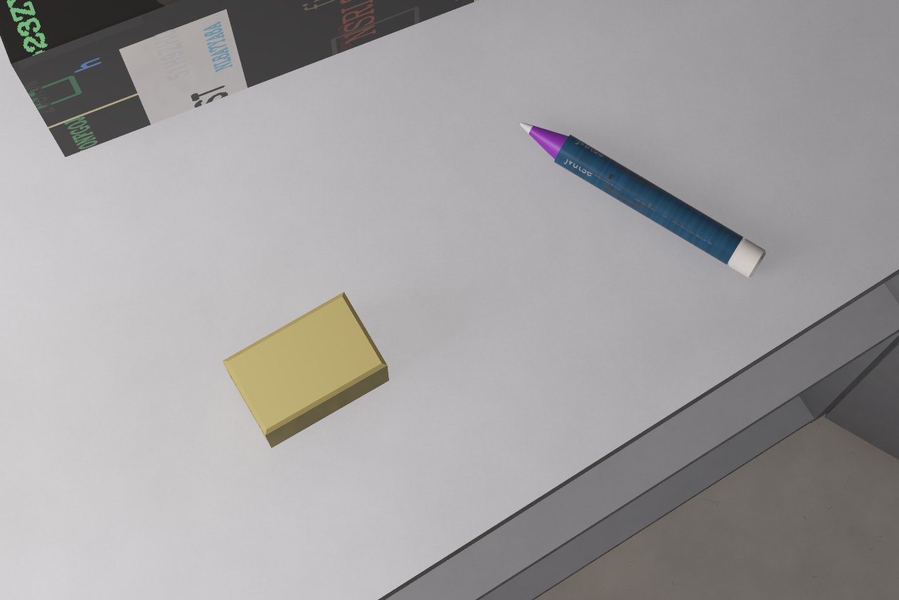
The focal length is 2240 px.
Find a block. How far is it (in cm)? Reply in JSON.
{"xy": [307, 369], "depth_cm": 71.3}
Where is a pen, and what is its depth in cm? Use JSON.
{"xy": [650, 200], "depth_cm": 74.5}
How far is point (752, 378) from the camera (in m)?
1.016
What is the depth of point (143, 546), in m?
0.730
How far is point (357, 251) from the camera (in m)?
0.751
